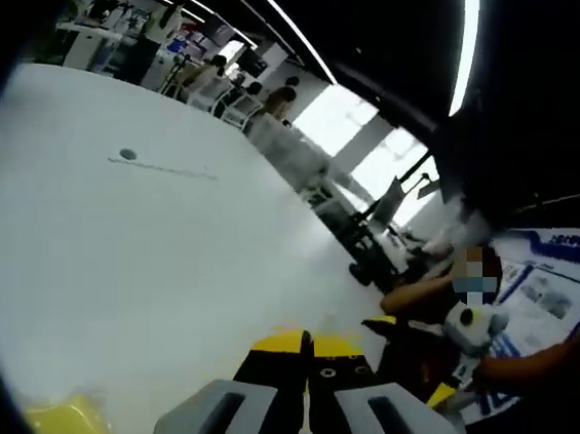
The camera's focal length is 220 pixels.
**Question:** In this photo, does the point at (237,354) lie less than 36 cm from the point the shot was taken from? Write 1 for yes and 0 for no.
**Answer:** 1

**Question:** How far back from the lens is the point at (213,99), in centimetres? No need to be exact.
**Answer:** The depth is 232 cm.

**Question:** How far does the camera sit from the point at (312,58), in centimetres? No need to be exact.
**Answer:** Looks like 455 cm.

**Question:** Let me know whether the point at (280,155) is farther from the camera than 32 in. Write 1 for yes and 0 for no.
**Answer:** 1

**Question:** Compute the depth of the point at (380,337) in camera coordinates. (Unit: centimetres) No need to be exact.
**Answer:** I'd estimate 46 cm.

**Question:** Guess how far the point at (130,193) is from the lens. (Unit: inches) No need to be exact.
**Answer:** That's 11 in.

